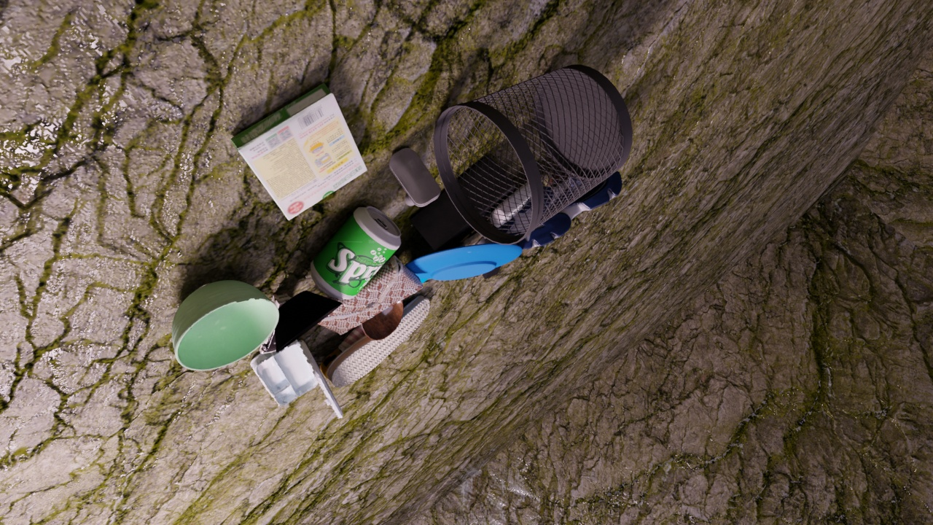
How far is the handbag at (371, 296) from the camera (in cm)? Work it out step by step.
Edges: (337, 333), (410, 270)
Physical size across the line of sight ≈ 16.5 cm
Apparent size = √((410 − 337)² + (333 − 270)²) = 96 px
Focal length ≈ 670 px
Depth = focal length × physical size ÷ apparent size = 670 × 16.5 ÷ 96 = 115.2 cm
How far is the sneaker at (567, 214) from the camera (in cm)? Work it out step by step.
Edges: (522, 249), (621, 178)
Physical size across the line of sight ≈ 23.4 cm
Apparent size = √((621 − 522)² + (249 − 178)²) = 122 px
Depth = focal length × physical size ÷ apparent size = 670 × 23.4 ÷ 122 = 128.5 cm
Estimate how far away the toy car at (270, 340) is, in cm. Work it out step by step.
Edges: (273, 295), (267, 353)
Physical size across the line of sight ≈ 9.5 cm
Apparent size = √((273 − 267)² + (353 − 295)²) = 58 px
Depth = focal length × physical size ÷ apparent size = 670 × 9.5 ÷ 58 = 109.7 cm
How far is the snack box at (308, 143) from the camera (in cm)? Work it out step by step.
Edges: (255, 176), (345, 120)
Physical size across the line of sight ≈ 13.7 cm
Apparent size = √((345 − 255)² + (176 − 120)²) = 106 px
Depth = focal length × physical size ÷ apparent size = 670 × 13.7 ÷ 106 = 86.6 cm
